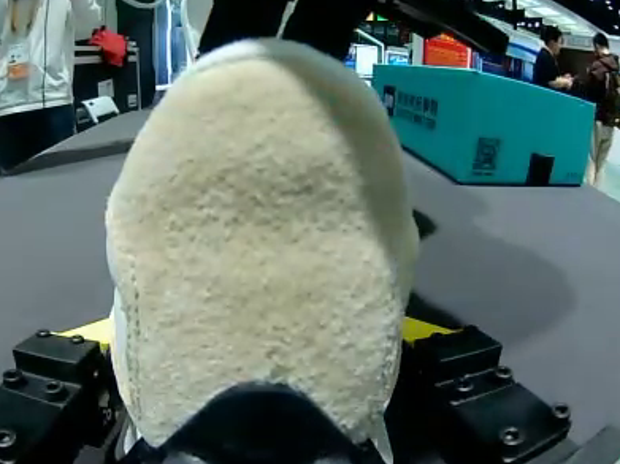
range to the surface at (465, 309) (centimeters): 18.1
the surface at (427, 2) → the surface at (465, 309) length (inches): 6.3
